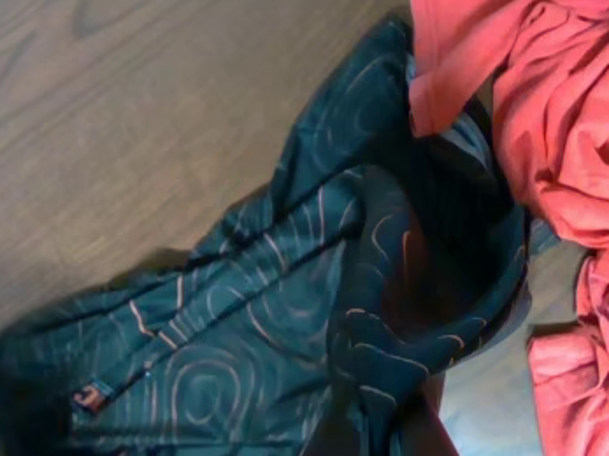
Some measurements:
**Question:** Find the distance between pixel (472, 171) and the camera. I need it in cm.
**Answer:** Approximately 38.6 cm

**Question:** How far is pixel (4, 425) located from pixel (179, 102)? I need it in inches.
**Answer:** Approximately 12.0 in

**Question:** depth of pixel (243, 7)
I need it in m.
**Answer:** Approximately 0.469 m

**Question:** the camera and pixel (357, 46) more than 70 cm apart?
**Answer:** No

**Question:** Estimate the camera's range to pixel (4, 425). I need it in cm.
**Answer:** Approximately 50.9 cm

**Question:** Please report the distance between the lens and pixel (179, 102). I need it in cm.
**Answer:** Approximately 48.5 cm

